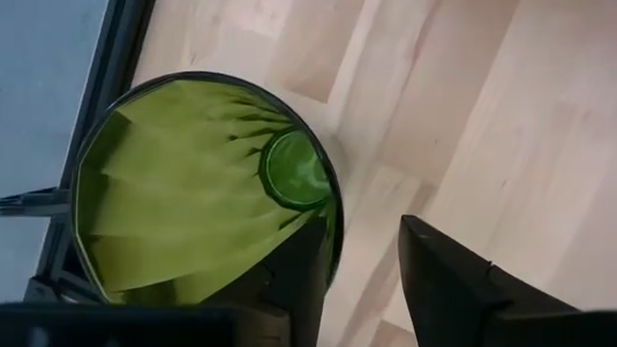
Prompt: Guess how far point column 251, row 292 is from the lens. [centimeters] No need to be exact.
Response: 6 centimeters.

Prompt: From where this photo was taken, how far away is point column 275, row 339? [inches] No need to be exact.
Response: 2 inches.

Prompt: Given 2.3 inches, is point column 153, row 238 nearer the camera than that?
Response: No.

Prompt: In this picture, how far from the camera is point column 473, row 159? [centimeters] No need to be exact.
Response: 24 centimeters.

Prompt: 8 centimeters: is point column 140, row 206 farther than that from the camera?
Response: Yes.

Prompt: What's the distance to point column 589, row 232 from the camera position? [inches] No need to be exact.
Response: 9 inches.

